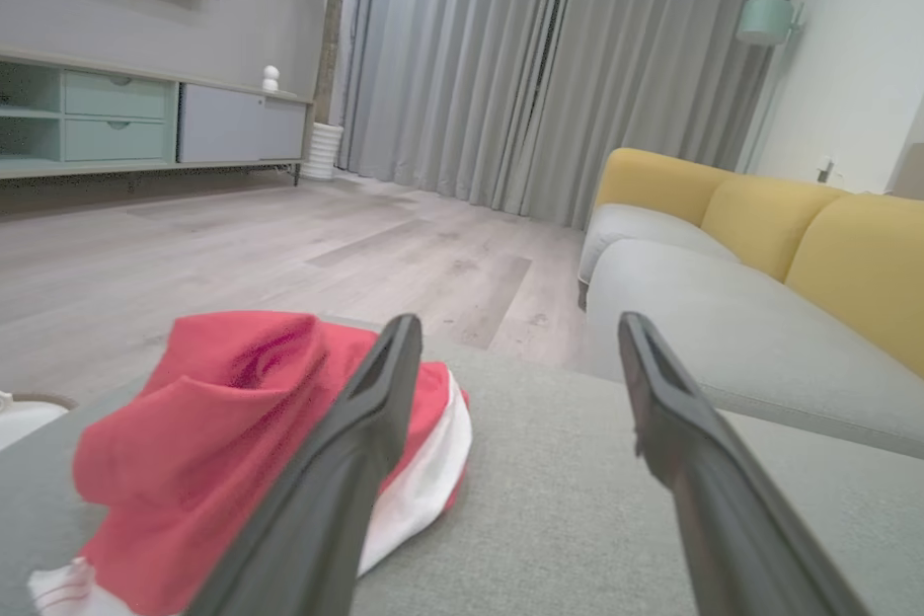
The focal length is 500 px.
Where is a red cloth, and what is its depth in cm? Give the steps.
Position in the image: (179, 459)
Edges: (96, 573), (282, 313)
Size in pixels = sqrt((282 - 96)^2 + (573 - 313)^2) = 320 px
Real size ≈ 12.5 cm
Distance = focal length * real size / size in pixels = 500 * 12.5 / 320 = 19.5 cm
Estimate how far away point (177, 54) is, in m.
2.239
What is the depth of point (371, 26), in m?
3.605
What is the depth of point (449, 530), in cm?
26.2
